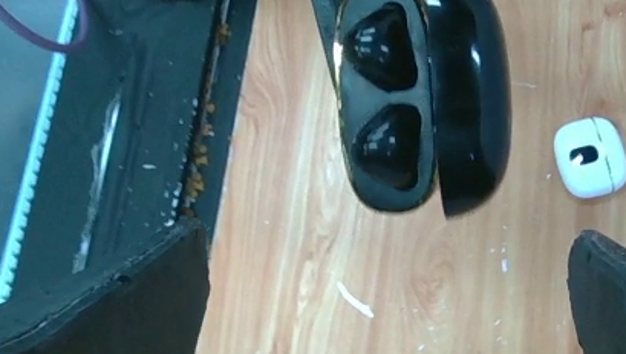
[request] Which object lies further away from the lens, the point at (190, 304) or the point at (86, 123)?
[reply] the point at (86, 123)
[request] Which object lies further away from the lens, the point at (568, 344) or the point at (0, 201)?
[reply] the point at (0, 201)
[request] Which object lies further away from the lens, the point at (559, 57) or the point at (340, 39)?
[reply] the point at (559, 57)
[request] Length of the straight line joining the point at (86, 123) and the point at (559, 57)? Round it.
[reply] approximately 37 cm
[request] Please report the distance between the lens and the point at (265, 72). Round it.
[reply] approximately 52 cm
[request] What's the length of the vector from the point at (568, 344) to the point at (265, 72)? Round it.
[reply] approximately 30 cm
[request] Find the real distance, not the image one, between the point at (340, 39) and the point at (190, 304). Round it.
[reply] approximately 7 cm
